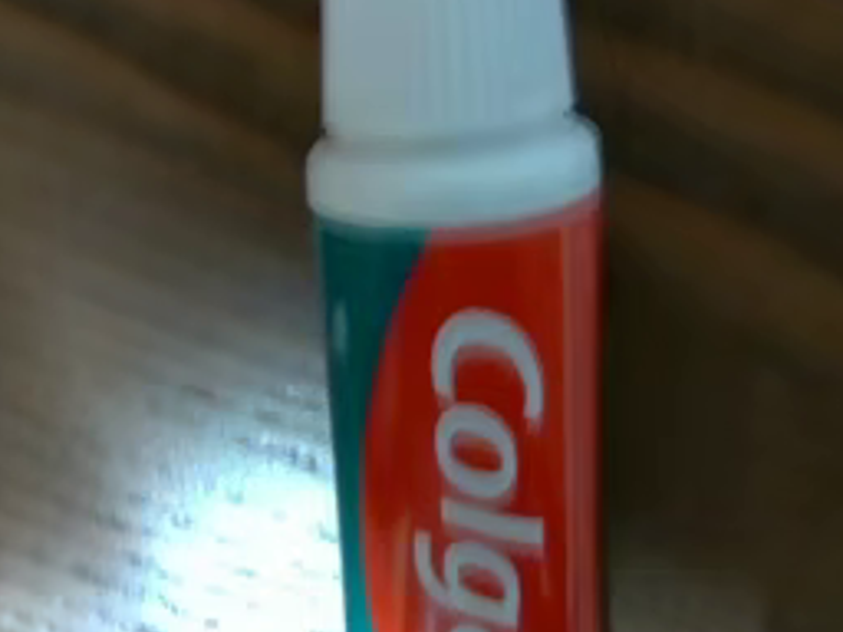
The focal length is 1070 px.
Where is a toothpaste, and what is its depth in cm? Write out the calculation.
Location: (456, 159)
Edges: (335, 397), (595, 391)
Size in the image = √((595 − 335)² + (397 − 391)²) = 260 px
Real size ≈ 1.9 cm
Depth = focal length × real size / size in the image = 1070 × 1.9 / 260 = 7.8 cm
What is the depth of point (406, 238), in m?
0.076
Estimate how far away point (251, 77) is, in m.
0.091
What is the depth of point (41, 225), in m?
0.097
